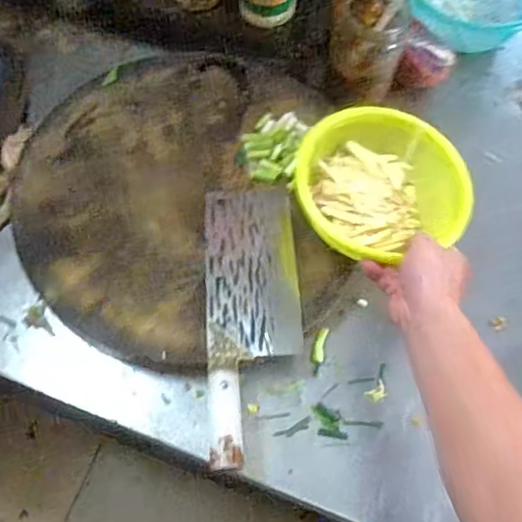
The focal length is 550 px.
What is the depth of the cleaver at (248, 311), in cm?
58.3
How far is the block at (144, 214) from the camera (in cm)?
63.9
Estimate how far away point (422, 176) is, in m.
0.550
